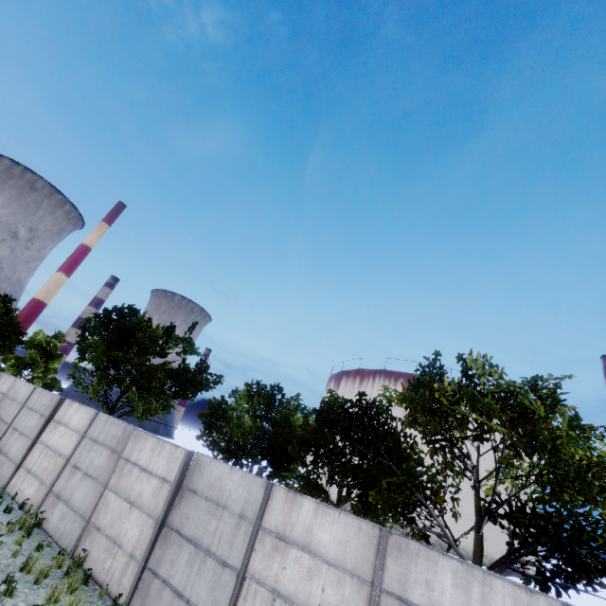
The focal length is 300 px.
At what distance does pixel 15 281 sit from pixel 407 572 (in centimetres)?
9550

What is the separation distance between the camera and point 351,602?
578 cm

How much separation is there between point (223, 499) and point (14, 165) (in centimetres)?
9686

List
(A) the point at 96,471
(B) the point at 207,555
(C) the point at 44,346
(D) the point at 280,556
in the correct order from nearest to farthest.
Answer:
(D) the point at 280,556
(B) the point at 207,555
(A) the point at 96,471
(C) the point at 44,346

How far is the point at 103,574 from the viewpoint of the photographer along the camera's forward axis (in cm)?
821

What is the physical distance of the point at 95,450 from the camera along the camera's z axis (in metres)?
11.0

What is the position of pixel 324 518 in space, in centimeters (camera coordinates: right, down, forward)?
(47, 480, 675)

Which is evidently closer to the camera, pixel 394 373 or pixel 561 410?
pixel 561 410

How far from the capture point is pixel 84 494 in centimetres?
1008

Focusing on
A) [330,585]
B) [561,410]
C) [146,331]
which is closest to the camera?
[330,585]

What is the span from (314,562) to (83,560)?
7.13 metres

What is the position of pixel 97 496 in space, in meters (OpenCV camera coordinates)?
(-6.67, 6.27, 9.81)

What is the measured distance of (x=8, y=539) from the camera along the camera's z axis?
8.79 meters

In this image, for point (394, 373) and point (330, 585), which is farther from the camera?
point (394, 373)

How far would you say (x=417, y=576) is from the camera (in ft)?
18.4

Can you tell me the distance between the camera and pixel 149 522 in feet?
27.5

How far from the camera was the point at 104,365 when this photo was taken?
15.6 m

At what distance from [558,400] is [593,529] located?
2.56 m

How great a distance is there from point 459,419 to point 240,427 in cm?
1097

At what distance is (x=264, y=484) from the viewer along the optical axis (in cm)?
773

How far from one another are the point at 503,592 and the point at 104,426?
12679 mm

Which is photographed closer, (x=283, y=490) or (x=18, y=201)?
(x=283, y=490)

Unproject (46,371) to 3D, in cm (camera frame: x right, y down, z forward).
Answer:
(-1660, 445, 1964)
